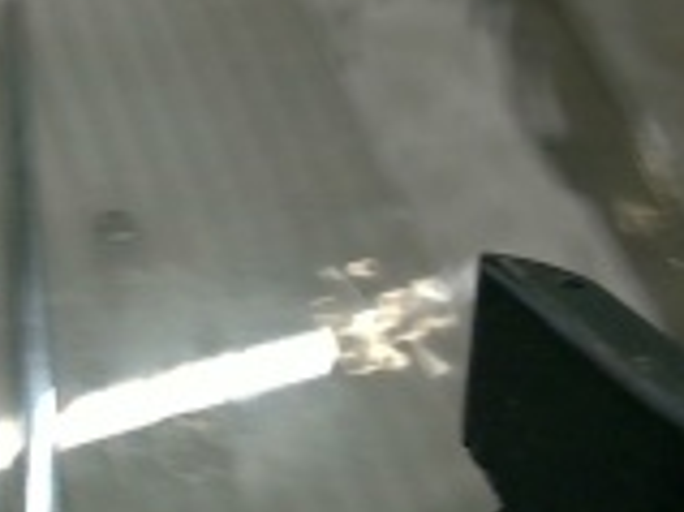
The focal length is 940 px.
Would the thin rod at x=27, y=389 be more than 0.1 m from the camera in this shot?
A. No
B. Yes
B.
Please compare point x=320, y=342 and point x=79, y=475 and say which is nearer to the camera.
A. point x=320, y=342
B. point x=79, y=475
B.
For my depth test, please say which of point x=144, y=406 and point x=109, y=23 is the farther object.
A. point x=144, y=406
B. point x=109, y=23
B.
